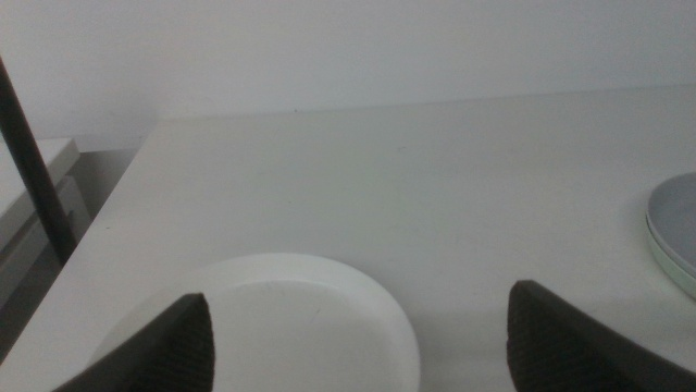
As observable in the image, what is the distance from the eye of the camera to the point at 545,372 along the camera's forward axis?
10.0 cm

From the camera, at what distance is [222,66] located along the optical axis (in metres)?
0.580

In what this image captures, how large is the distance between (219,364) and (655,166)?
16.23 inches

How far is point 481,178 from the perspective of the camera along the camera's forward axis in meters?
0.457

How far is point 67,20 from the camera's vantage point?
544mm

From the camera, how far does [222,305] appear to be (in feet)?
1.088

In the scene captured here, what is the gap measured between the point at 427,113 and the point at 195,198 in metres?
0.293

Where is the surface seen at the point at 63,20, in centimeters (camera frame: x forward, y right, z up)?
(54.4, -31.9, 19.6)

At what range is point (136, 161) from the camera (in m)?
0.533

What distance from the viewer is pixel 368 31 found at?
565mm

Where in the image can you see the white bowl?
[283, 321]

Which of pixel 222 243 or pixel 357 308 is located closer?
pixel 357 308

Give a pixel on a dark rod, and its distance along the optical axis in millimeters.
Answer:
(34, 162), 382 millimeters

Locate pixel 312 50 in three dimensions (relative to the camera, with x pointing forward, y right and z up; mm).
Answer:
(574, -47, 172)

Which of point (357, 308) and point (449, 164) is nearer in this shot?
point (357, 308)

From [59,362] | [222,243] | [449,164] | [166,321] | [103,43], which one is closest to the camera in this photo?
[166,321]

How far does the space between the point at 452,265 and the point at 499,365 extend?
89 mm

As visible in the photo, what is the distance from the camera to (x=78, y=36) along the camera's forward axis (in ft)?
1.817

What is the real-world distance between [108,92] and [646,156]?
0.590 metres
